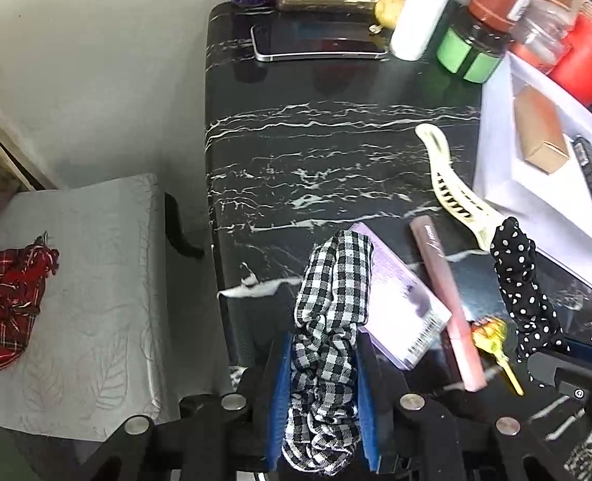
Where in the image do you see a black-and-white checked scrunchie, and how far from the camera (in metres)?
(331, 322), 0.107 metres

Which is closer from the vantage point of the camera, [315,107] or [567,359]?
[567,359]

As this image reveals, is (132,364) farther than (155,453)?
Yes

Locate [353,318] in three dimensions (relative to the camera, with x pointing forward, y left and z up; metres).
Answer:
(0.107, -0.020, -0.027)

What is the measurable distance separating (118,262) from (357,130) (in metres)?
0.440

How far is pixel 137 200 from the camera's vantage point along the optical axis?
534 millimetres

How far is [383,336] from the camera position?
0.183 m

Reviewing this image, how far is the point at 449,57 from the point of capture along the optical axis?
0.296 m

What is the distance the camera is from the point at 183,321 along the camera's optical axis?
0.892 meters

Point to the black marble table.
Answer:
(320, 139)

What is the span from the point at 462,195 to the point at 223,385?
0.841 metres

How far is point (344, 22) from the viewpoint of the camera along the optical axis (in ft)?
1.054

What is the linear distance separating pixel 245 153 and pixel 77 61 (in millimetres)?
396

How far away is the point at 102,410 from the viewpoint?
39.2 centimetres

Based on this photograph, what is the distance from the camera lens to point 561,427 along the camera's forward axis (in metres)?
0.173

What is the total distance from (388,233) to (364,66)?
0.630 feet

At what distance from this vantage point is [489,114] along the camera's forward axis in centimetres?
27.0

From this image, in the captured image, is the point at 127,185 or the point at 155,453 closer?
the point at 155,453

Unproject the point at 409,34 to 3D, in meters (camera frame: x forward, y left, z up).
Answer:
(0.279, -0.118, 0.227)

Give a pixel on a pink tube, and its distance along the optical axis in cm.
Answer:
(452, 303), 19.8 cm
